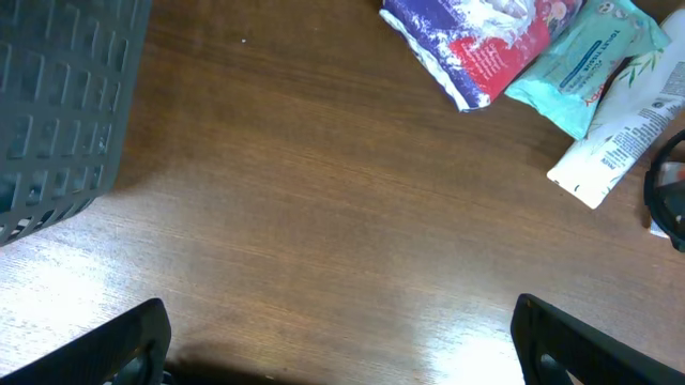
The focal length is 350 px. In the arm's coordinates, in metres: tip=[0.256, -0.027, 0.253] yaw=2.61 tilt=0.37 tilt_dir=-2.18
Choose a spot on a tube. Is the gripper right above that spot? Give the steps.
Tube: pixel (643, 103)
Spot straight below the gripper: (334, 204)
Offset right in the image: about 0.284 m
Offset up in the image: about 0.102 m
Image right, in the arm's axes = (cos(yaw), sin(yaw)) = (cos(2.61), sin(2.61)) = (-0.862, 0.507)
Image up, in the arm's axes = (-sin(yaw), cos(yaw)) = (-0.507, -0.862)
Move = offset right * image right + offset up * image up = 0.284 * (-0.862, 0.507) + 0.102 * (-0.507, -0.862) = (-0.297, 0.056) m
Target = tip + move = (0.256, -0.027) + (-0.297, 0.056) = (-0.041, 0.029) m
Length of the move = sqrt((-0.297)^2 + 0.056^2) = 0.302 m
Lined up (within 0.02 m)? 0.302 >= 0.02, so no
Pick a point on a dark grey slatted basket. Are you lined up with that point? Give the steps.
Dark grey slatted basket: pixel (70, 41)
Spot straight below the gripper: (334, 204)
Offset right in the image: about -0.178 m
Offset up in the image: about 0.121 m
Image right, in the arm's axes = (cos(yaw), sin(yaw)) = (cos(2.61), sin(2.61)) = (-0.862, 0.507)
Image up, in the arm's axes = (-sin(yaw), cos(yaw)) = (-0.507, -0.862)
Move = offset right * image right + offset up * image up = -0.178 * (-0.862, 0.507) + 0.121 * (-0.507, -0.862) = (0.092, -0.195) m
Target = tip + move = (0.256, -0.027) + (0.092, -0.195) = (0.348, -0.222) m
Length of the move = sqrt(0.092^2 + (-0.195)^2) = 0.216 m
Lined up (within 0.02 m)? 0.216 >= 0.02, so no
